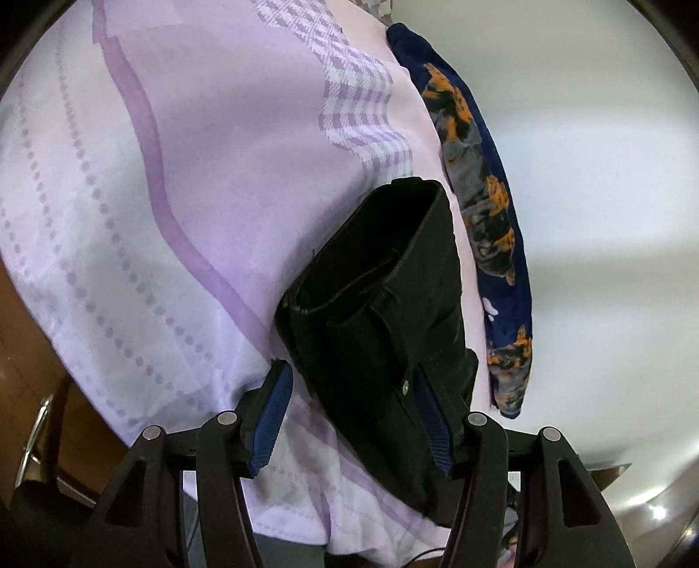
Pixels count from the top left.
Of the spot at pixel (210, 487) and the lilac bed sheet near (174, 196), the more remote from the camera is the lilac bed sheet near (174, 196).
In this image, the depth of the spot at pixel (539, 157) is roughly 43.3 centimetres.
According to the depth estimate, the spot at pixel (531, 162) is 45.0 centimetres from the camera.
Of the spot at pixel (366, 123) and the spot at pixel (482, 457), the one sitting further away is the spot at pixel (366, 123).
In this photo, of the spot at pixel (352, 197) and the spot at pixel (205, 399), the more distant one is the spot at pixel (352, 197).
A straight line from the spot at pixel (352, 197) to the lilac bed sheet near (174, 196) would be 11.4 centimetres long.
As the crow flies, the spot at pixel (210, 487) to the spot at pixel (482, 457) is 6.7 centimetres.
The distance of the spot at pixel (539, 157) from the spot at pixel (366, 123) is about 50.3 centimetres.
